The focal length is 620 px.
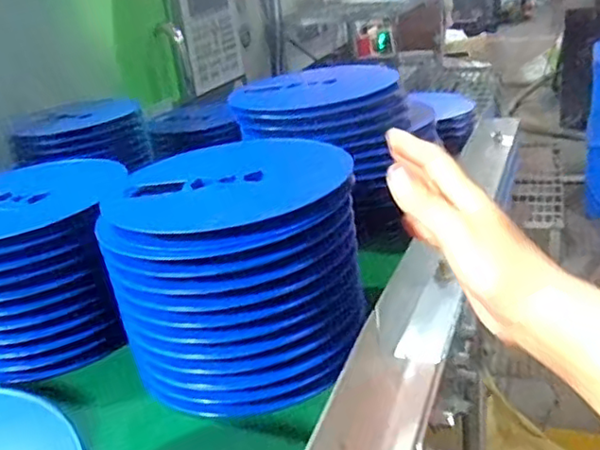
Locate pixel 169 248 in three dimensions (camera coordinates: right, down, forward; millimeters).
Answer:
(-83, 15, 395)

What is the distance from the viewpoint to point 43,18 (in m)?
1.083

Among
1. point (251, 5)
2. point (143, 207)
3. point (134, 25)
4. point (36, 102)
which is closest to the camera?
point (143, 207)

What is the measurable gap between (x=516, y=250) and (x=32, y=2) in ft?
3.282

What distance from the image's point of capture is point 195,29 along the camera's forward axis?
1.526 meters

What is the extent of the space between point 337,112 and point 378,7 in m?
1.889

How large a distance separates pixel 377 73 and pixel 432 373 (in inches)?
13.44

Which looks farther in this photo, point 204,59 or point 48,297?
point 204,59

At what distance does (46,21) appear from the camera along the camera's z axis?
1.090 m

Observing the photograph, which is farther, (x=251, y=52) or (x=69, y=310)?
(x=251, y=52)

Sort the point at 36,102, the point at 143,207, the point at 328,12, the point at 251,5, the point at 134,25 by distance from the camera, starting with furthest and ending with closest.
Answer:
the point at 328,12, the point at 251,5, the point at 134,25, the point at 36,102, the point at 143,207

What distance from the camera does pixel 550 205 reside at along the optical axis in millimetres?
2416

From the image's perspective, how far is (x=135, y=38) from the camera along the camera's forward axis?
1.279 metres

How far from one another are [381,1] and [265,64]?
49.7 cm

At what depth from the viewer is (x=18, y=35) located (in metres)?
1.034

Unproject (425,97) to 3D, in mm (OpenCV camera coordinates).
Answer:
(194, -196, 953)

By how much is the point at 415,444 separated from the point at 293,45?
2242 mm

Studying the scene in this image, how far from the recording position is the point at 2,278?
0.469 m

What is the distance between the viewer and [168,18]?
4.556 feet

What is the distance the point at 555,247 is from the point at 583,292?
7.186 feet

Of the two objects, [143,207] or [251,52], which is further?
[251,52]

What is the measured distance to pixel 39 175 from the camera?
0.556 meters

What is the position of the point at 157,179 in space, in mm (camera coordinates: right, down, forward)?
(-107, -34, 464)
